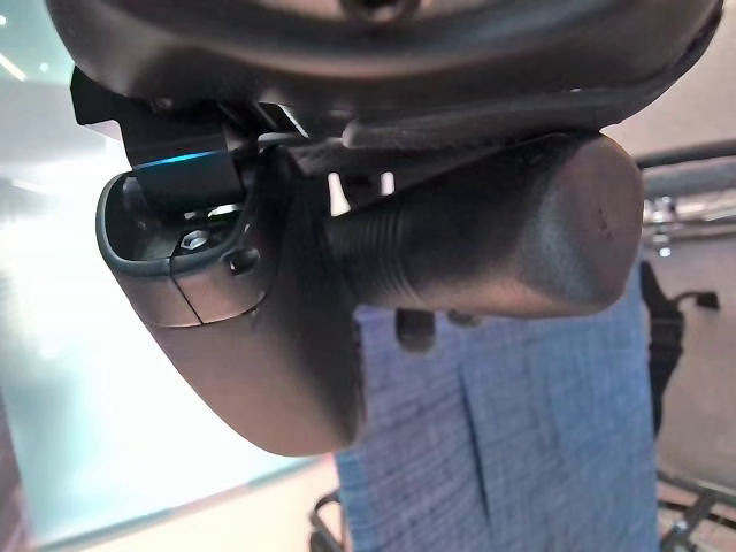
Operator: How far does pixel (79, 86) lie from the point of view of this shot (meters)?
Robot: 0.055m
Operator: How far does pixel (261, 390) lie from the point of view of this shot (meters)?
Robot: 0.072m
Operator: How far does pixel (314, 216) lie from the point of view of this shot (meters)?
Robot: 0.072m
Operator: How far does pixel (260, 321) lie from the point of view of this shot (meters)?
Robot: 0.062m
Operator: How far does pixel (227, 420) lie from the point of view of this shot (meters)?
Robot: 0.077m
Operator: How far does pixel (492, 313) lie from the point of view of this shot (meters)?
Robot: 0.064m
